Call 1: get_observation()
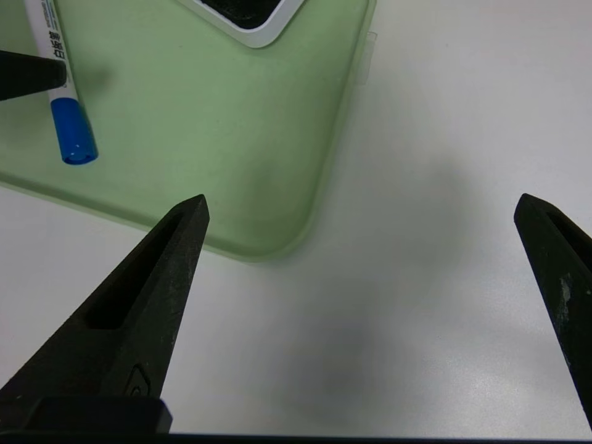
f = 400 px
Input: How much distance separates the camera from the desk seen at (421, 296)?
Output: In camera coordinates, the desk seen at (421, 296) has a depth of 7.8 inches.
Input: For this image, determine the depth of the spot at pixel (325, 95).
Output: The camera is separated from the spot at pixel (325, 95) by 8.7 inches.
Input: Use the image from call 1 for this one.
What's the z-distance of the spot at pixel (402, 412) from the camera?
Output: The camera is separated from the spot at pixel (402, 412) by 7.7 inches.
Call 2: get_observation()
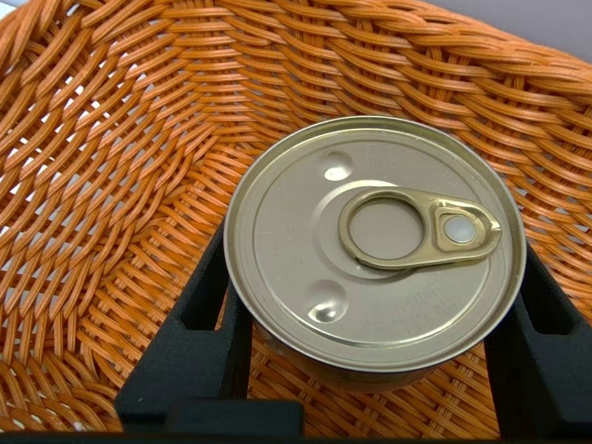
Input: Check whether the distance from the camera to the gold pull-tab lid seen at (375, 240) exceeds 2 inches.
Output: Yep.
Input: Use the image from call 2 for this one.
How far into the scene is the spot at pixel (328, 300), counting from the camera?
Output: The distance from the camera to the spot at pixel (328, 300) is 3.3 inches.
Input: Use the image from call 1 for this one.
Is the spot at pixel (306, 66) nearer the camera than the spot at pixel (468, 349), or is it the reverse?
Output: Comparing the spot at pixel (306, 66) with the spot at pixel (468, 349), the nearer to the camera is the spot at pixel (468, 349).
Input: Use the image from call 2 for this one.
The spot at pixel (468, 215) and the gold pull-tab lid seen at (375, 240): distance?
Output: Straight-line distance, the spot at pixel (468, 215) to the gold pull-tab lid seen at (375, 240): 0.9 inches.
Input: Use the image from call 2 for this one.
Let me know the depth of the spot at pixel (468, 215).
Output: The spot at pixel (468, 215) lies at roughly 3.5 inches from the camera.
